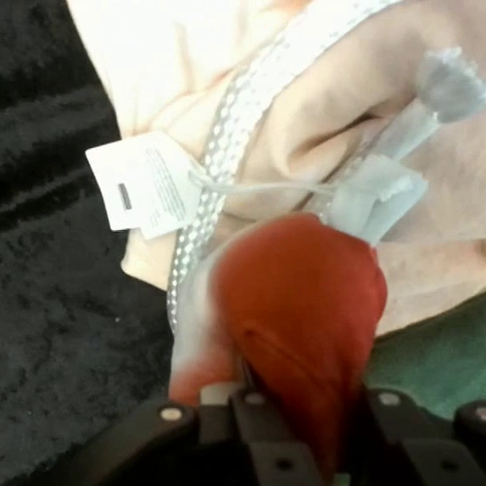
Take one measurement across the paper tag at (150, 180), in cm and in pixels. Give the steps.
Real size ≈ 3.7 cm
Endpoints: (136, 136), (168, 233)
Size in pixels = √((168 − 136)² + (233 − 136)²) = 102 px
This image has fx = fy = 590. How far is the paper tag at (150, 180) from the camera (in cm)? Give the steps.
Distance from the camera = focal length × real size ÷ size in pixels = 590 × 3.7 ÷ 102 = 21.4 cm
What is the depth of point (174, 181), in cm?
21.1
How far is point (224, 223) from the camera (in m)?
0.215
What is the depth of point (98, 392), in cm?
29.6
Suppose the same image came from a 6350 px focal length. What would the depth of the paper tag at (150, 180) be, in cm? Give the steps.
Distance from the camera = focal length × real size ÷ size in pixels = 6350 × 3.7 ÷ 102 = 230.3 cm
